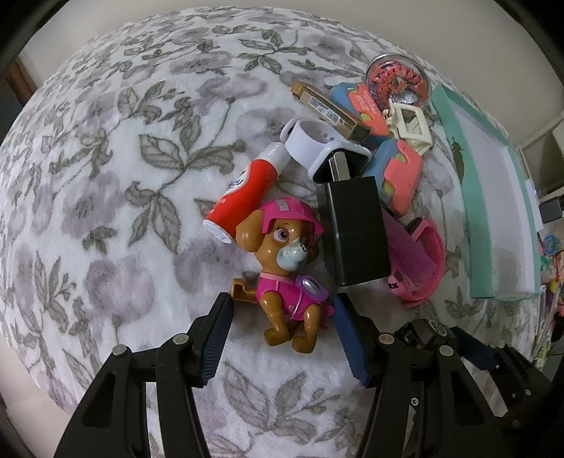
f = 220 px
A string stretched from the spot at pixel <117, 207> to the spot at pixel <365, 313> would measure twenty centimetres.
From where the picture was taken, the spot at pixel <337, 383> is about twelve centimetres away.
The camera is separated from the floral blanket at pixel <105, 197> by thirteen centimetres.
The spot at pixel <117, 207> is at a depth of thirteen centimetres.
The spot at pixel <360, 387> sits twelve centimetres from the camera.
